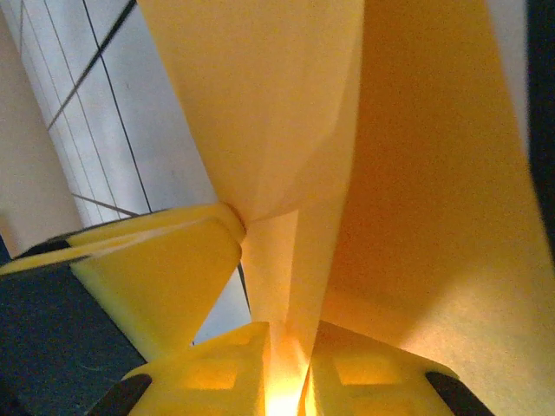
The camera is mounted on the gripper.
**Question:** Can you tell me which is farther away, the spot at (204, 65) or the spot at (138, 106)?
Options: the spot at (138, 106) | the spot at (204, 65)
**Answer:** the spot at (138, 106)

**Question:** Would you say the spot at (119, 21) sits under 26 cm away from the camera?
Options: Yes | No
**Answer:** Yes

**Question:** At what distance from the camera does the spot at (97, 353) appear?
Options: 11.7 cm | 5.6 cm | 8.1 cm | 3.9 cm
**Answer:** 8.1 cm

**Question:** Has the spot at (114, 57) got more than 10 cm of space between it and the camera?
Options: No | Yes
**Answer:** Yes

